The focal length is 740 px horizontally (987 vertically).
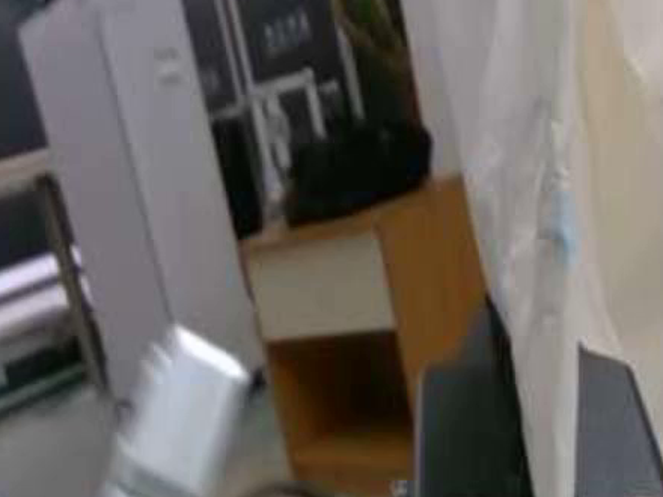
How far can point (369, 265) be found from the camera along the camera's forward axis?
1.373 m

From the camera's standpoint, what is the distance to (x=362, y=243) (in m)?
1.375

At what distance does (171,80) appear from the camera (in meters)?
2.442

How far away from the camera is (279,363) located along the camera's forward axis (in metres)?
1.652

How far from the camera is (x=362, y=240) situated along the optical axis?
54.07 inches

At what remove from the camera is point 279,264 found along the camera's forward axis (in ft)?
5.056
